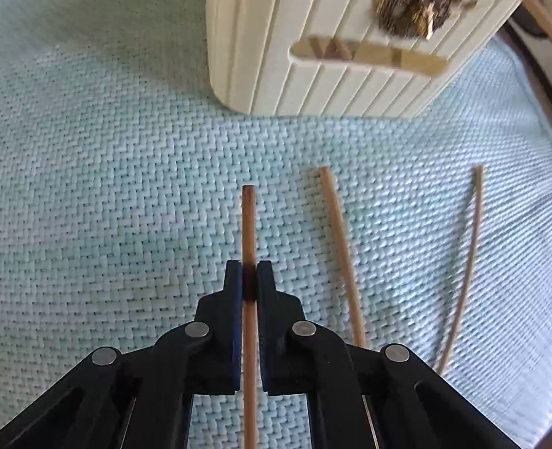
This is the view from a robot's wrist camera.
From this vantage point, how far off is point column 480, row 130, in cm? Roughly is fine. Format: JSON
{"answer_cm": 22}

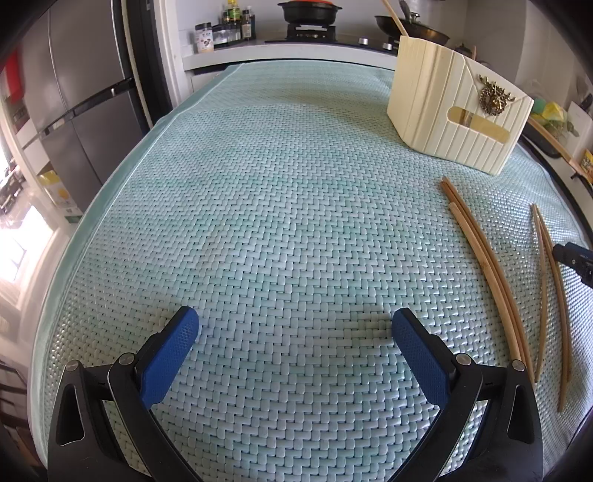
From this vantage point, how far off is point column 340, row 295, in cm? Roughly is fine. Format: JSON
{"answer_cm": 12}

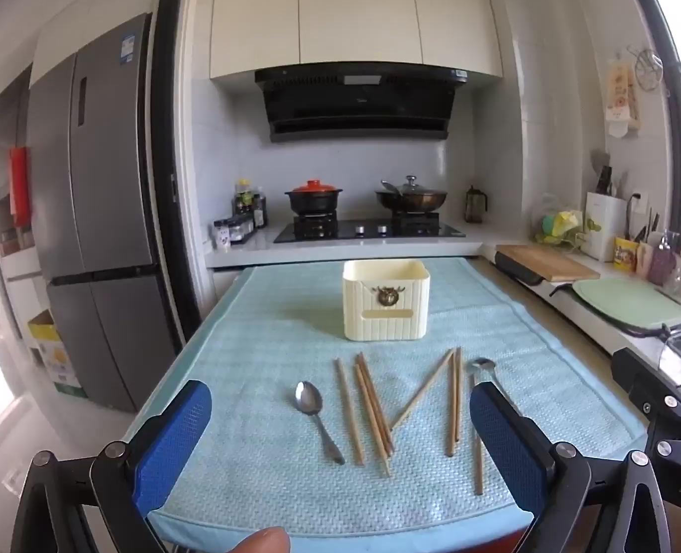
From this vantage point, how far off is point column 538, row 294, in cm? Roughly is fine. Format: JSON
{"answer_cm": 71}

